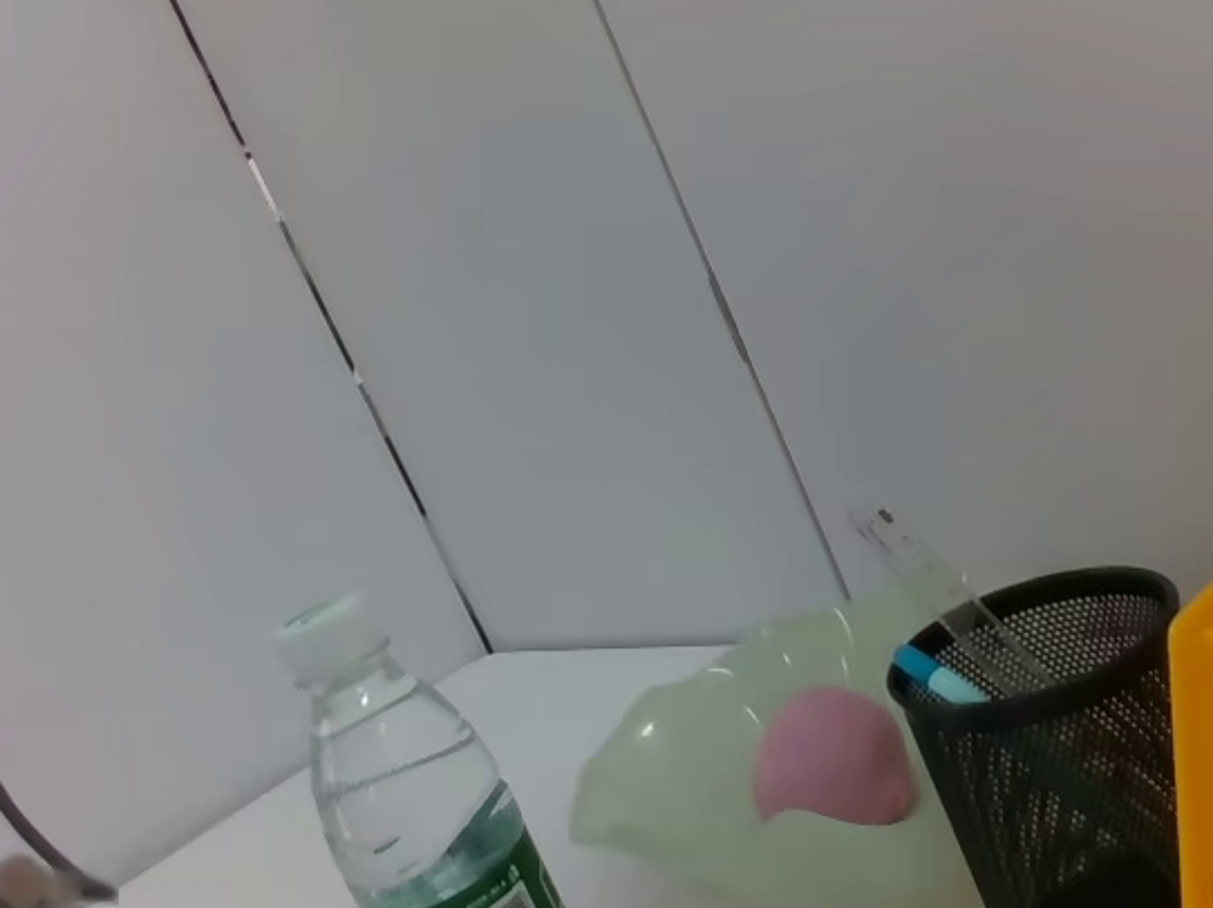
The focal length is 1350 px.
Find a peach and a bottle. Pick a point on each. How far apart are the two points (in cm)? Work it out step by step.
Peach: pixel (833, 750), depth ≈ 51.9 cm
Bottle: pixel (439, 855), depth ≈ 43.0 cm
Gap across the image ≈ 13.6 cm
Depth gap = 51.9 - 43.0 = 8.9 cm
Distance = √(gap across the image² + depth gap²) = √(13.6² + 8.9²) = 16.3 cm
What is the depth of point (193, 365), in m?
0.940
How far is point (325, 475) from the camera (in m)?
0.992
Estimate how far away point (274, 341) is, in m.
0.976
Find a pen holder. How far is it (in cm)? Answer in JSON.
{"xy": [1050, 797], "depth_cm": 36.0}
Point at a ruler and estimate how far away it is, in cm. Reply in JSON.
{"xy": [918, 562], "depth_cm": 41.0}
